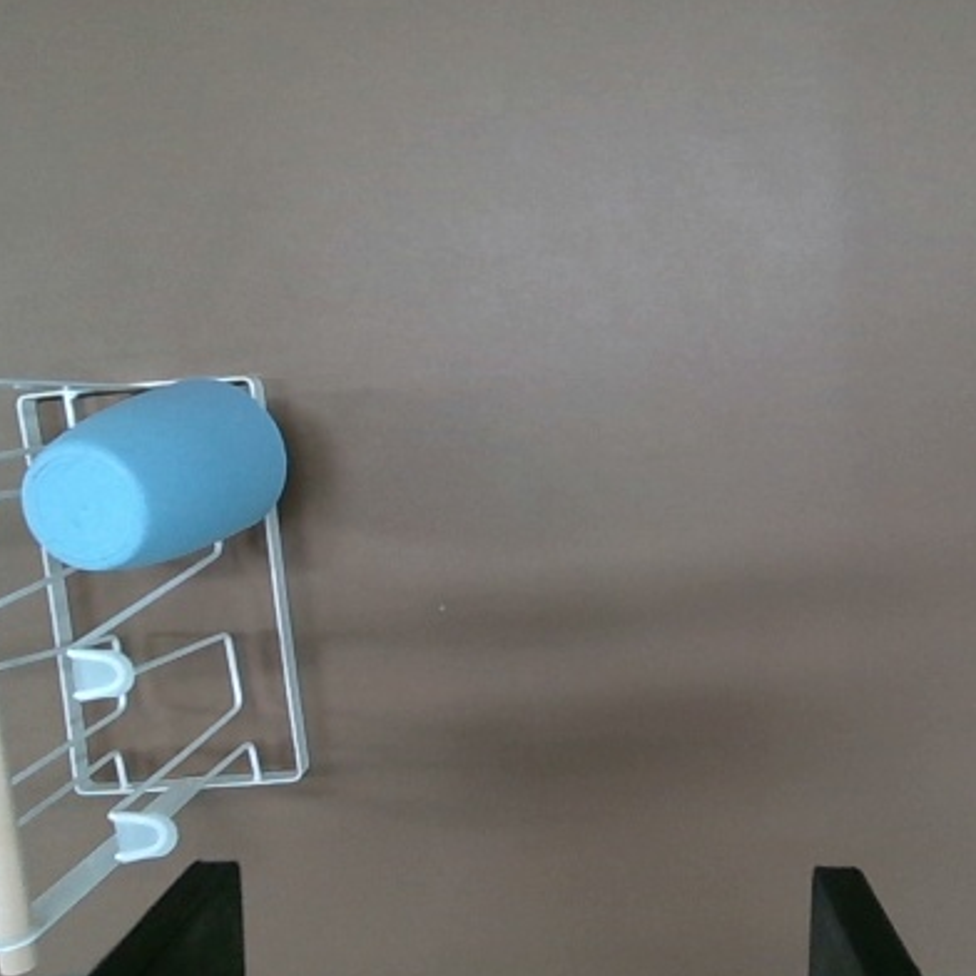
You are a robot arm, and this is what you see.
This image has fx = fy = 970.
Operator: Where along the depth axis is the light-blue cup, counting from the camera, in centimetres? A rough figure will do. Format: JSON
Robot: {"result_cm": 40}
Operator: Edge to edge, how wide is the light-blue cup, in centimetres? A rough figure will do. Format: JSON
Robot: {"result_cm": 7}
